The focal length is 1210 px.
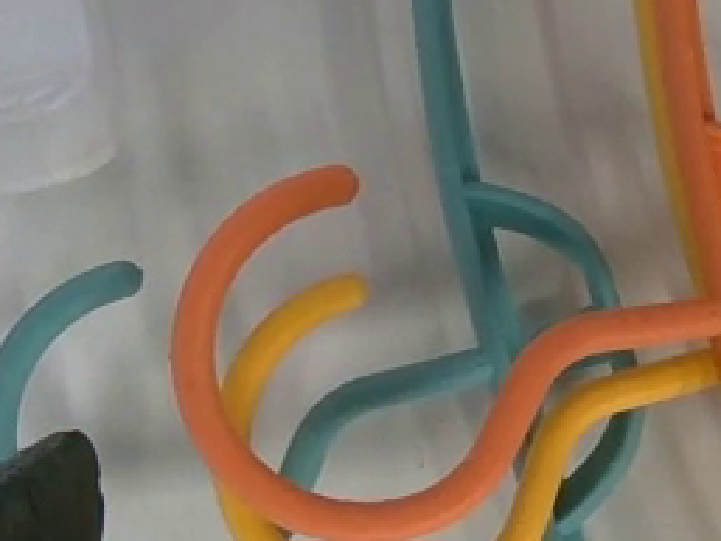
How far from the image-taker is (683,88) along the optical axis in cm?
20.4

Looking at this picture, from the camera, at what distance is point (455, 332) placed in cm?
23.0

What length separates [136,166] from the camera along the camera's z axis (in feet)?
0.783

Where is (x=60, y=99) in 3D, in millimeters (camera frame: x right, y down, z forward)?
(-54, -31, 226)

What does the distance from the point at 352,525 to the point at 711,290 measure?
0.071 m

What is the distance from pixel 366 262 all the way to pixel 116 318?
0.049 meters

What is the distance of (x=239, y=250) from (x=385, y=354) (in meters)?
0.042

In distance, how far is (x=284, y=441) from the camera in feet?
0.750

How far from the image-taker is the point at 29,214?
0.783 ft

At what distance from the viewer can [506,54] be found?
0.778 ft

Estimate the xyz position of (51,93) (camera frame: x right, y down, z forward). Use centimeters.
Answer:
(-5.5, -3.2, 22.6)

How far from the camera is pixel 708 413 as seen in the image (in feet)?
0.738

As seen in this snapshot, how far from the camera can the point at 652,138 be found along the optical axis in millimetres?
233

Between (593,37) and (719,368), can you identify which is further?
(593,37)

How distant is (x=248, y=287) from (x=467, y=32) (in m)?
0.066

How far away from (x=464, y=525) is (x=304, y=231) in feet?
0.210

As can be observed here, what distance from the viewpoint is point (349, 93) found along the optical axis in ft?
0.781

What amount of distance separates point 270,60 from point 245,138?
0.016 m

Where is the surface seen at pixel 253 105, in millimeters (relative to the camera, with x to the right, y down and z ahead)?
(-20, -32, 239)
